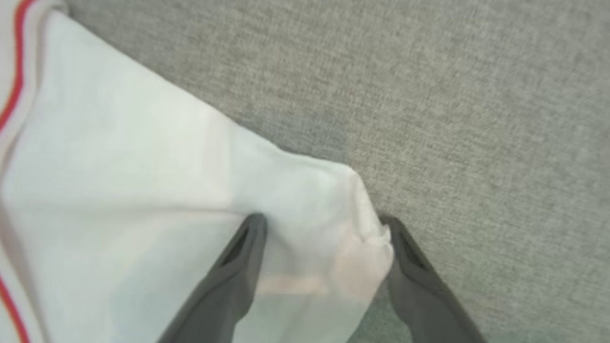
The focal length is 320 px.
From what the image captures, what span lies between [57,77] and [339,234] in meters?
0.090

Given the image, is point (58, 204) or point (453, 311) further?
point (58, 204)

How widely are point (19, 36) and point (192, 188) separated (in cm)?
6.3

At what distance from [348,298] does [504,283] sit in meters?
0.051

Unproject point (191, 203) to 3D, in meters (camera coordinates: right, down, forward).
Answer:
(-0.033, 0.009, 0.092)

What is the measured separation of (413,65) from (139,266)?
101 millimetres

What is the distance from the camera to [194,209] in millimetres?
93

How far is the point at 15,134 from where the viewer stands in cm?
8.9

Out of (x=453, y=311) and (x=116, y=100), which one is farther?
(x=116, y=100)

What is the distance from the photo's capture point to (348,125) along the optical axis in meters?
0.092

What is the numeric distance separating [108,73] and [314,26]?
2.31 inches

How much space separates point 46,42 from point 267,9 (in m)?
0.063

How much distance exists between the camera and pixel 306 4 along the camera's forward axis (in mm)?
91

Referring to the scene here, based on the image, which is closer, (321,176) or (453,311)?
(453,311)

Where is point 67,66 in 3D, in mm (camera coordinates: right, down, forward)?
(-66, -29, 89)

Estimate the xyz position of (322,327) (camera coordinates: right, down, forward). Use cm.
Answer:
(0.6, 4.9, 9.6)

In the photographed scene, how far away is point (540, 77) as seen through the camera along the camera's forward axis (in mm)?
93

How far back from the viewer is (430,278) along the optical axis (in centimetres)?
7.8

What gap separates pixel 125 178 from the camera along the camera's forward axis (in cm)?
8.9

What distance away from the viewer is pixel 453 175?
0.094 m

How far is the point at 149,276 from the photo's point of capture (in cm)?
9.5
